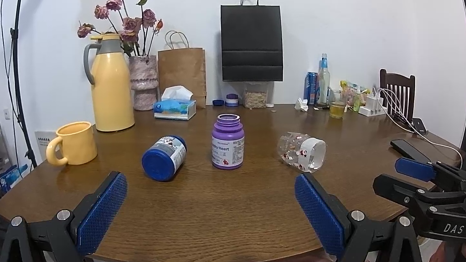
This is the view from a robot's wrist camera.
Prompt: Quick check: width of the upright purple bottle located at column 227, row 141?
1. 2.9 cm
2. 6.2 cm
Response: 2. 6.2 cm

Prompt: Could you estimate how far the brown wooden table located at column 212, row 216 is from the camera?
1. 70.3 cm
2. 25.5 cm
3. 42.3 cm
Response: 2. 25.5 cm

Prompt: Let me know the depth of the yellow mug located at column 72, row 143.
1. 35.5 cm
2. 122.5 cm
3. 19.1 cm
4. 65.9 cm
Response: 1. 35.5 cm

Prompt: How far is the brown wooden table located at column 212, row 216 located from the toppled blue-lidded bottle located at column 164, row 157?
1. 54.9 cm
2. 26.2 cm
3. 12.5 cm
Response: 3. 12.5 cm

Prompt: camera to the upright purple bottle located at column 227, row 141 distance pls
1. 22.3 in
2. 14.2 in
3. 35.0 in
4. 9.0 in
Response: 2. 14.2 in

